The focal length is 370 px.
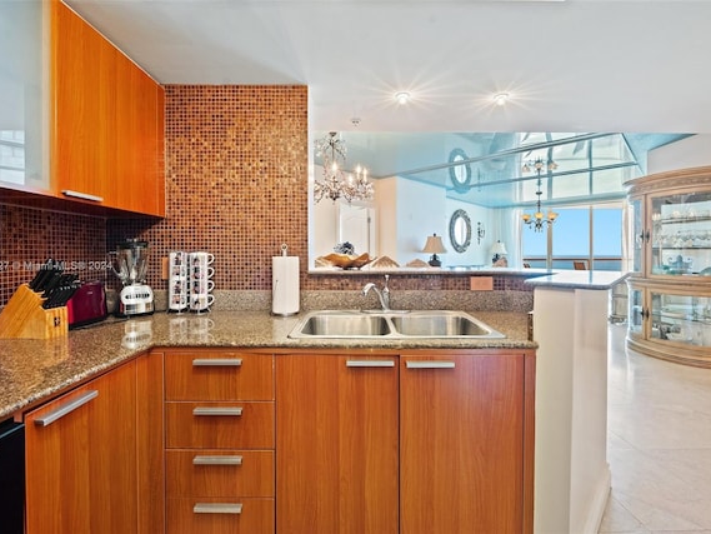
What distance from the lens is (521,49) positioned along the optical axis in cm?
176

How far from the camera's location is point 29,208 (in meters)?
1.62

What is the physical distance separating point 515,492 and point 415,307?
98 cm

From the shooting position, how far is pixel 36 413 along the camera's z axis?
90 centimetres

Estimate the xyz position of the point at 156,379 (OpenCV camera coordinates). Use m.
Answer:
(-0.76, 0.43, 1.38)

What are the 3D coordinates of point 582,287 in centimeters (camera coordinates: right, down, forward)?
(82, 7, 132)

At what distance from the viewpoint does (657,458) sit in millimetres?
2214

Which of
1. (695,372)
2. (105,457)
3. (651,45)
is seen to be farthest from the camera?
(695,372)

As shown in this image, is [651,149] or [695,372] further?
[651,149]

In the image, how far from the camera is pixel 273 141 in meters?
2.09

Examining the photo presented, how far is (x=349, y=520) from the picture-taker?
139cm

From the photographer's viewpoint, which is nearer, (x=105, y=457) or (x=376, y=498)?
(x=105, y=457)

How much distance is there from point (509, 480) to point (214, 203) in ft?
6.41

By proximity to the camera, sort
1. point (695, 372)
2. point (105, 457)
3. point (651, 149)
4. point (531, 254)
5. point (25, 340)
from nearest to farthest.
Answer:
point (105, 457), point (25, 340), point (695, 372), point (651, 149), point (531, 254)

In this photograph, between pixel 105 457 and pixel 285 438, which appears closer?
pixel 105 457

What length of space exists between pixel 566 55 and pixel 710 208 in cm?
332

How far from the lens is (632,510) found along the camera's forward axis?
179 cm

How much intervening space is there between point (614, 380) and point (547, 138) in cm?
333

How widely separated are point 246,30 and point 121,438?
66.6 inches

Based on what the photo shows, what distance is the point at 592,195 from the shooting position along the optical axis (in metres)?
7.33

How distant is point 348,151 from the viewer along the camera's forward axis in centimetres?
529

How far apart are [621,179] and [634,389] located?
4688 mm

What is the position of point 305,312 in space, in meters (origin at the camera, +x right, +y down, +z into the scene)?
(-0.28, 0.25, 2.06)
